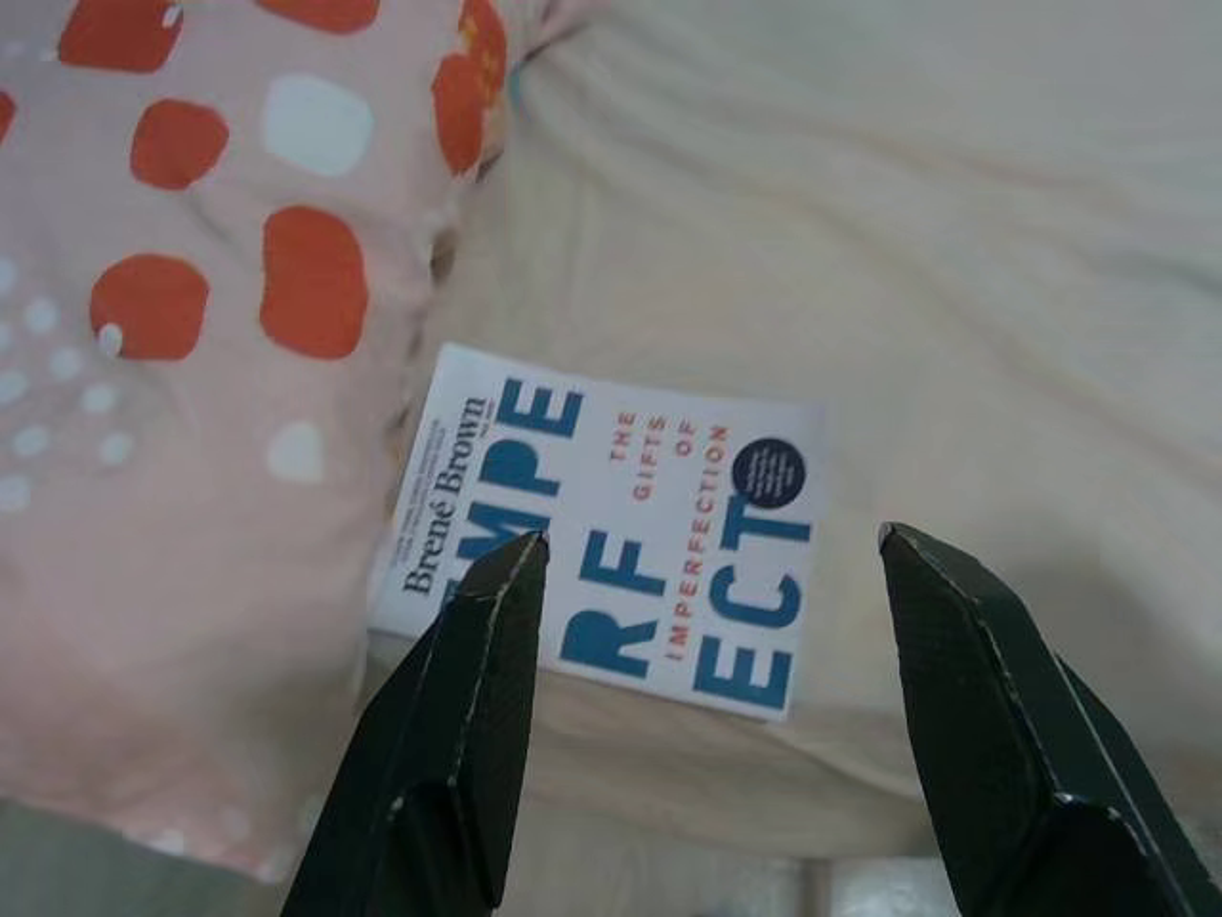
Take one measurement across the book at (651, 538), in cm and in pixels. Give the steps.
True span ~ 18.6 cm
Edge pixels: (399, 496), (810, 565)
Span in pixels = sqrt((810 - 399)**2 + (565 - 496)**2) = 417 px
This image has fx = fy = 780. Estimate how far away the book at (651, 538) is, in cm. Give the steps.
Depth = focal length * true span / span in pixels = 780 * 18.6 / 417 = 34.8 cm
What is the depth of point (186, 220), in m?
0.31
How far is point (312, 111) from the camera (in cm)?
34.1
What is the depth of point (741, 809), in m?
0.42
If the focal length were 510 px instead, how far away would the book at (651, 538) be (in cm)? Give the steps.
Depth = focal length * true span / span in pixels = 510 * 18.6 / 417 = 22.7 cm
